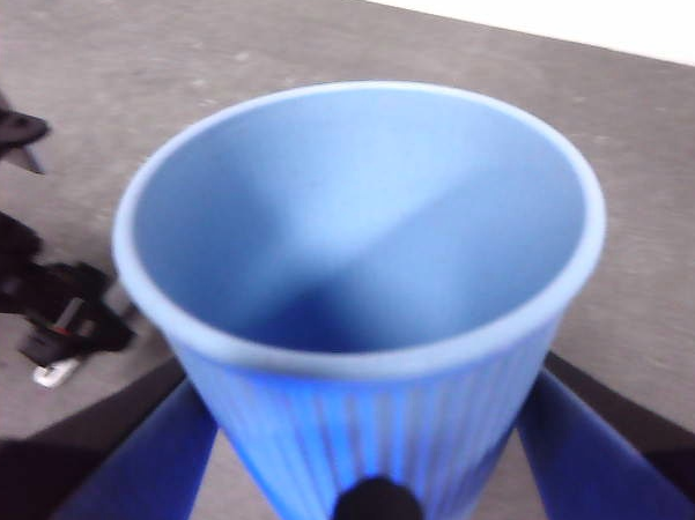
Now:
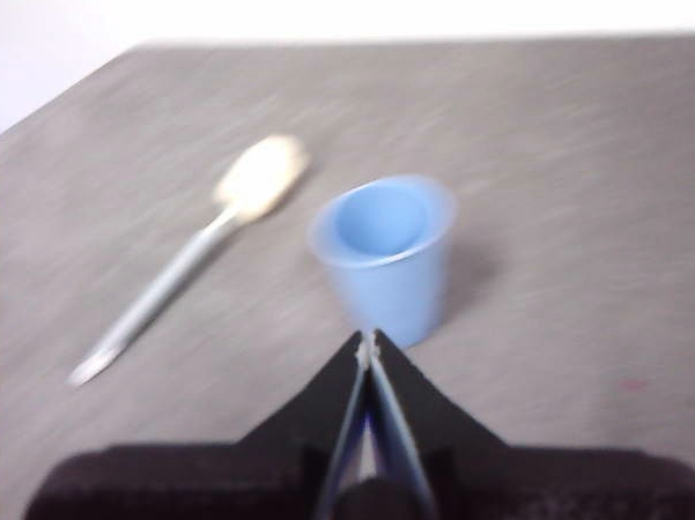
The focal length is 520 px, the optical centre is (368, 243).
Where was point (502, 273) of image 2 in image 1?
hidden
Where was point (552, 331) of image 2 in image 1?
hidden
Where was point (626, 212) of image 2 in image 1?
[663, 277]
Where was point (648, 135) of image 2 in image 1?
[686, 189]
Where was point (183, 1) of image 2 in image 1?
out of view
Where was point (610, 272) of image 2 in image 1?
[646, 347]
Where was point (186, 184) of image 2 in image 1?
hidden
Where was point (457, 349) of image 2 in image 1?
hidden
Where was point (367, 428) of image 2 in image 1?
on the gripper
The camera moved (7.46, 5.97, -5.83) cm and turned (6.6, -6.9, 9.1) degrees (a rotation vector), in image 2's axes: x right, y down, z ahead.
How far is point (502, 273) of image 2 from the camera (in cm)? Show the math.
Match in image 1: hidden, so can't triangulate
Depth by eye ≈ 42.8 cm
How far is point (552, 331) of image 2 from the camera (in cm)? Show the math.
Match in image 1: hidden, so can't triangulate
Depth by eye ≈ 37.9 cm
